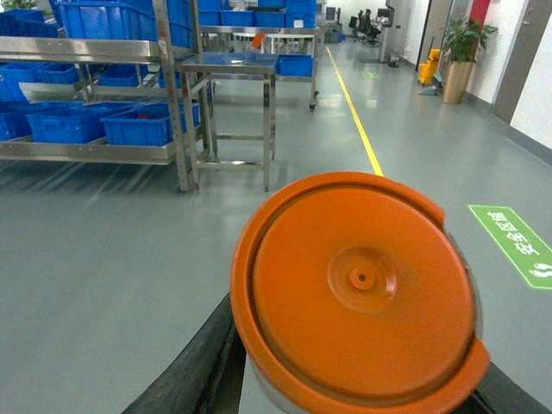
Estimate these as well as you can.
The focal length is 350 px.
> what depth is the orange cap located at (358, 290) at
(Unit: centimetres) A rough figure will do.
7 cm from the camera.
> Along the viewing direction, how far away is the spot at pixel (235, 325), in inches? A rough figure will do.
Roughly 3 in.
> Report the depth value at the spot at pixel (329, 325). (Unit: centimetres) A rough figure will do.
The depth is 7 cm.
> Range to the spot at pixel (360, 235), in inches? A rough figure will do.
I'd estimate 3 in.
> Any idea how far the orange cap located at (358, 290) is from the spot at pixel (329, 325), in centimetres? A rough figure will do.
I'd say 1 cm.
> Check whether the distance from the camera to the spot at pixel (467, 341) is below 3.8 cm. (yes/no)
no
